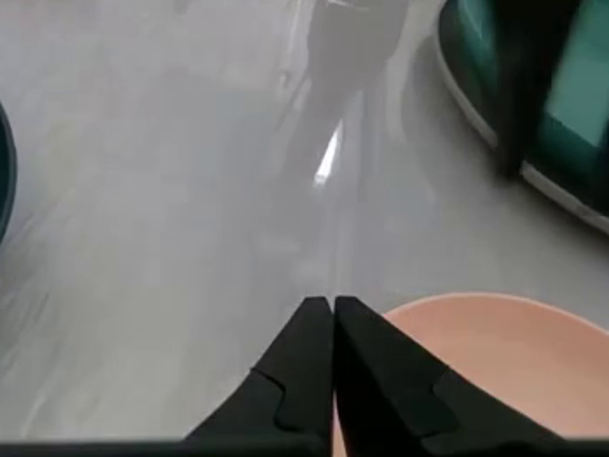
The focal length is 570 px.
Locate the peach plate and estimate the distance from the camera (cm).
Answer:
(552,379), 23.3 cm

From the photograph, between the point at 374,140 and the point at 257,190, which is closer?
the point at 257,190

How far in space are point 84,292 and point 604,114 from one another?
1.078 feet

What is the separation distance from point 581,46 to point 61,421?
1.351ft

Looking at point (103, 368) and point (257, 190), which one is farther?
point (257, 190)

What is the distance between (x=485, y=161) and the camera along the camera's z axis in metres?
0.31

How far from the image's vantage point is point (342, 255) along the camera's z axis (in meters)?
0.24

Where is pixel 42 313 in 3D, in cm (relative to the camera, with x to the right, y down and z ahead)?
(-8.9, 2.9, 18.7)

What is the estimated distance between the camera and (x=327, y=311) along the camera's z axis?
9.8 centimetres

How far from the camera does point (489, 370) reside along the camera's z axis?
0.746 ft

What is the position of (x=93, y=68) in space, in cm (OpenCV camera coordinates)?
(-10.2, -7.7, 27.0)

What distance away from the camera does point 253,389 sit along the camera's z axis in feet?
0.23

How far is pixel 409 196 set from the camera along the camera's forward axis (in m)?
0.28

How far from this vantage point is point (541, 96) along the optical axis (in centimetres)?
18.2

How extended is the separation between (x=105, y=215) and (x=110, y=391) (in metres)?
0.07

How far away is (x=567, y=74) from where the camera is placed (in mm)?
386

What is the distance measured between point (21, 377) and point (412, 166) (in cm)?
20.3

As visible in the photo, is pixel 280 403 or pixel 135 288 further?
pixel 135 288
